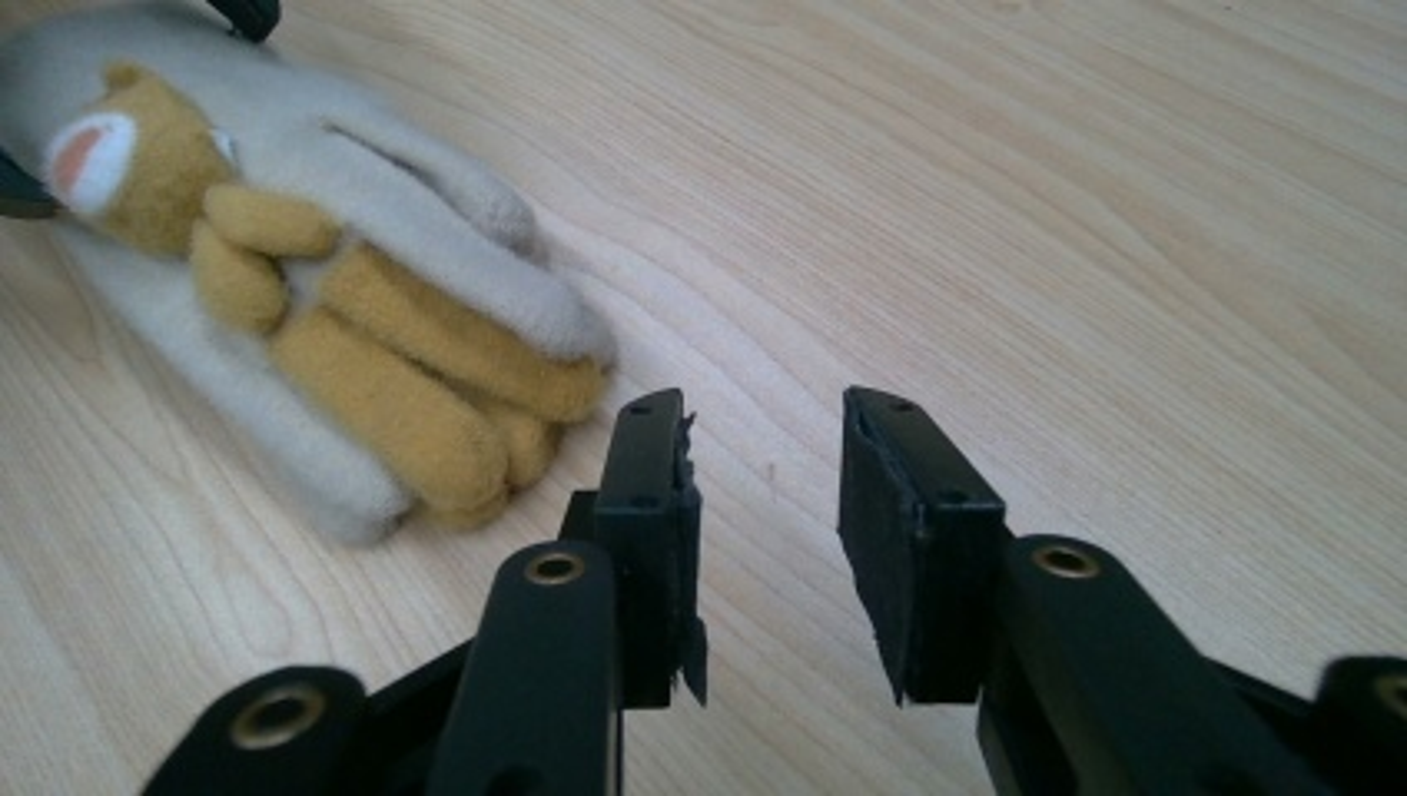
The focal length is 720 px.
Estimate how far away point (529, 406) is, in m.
0.17
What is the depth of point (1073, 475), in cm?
17.6
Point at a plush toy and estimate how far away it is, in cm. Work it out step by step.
Location: (423, 336)
Opposite edges: (176, 363), (416, 134)
Size in pixels = √((416 - 176)² + (363 - 134)²) = 332 px
Physical size ≈ 8.1 cm
Distance from the camera = focal length × physical size / size in pixels = 720 × 8.1 / 332 = 17.6 cm
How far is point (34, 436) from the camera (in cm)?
18.3
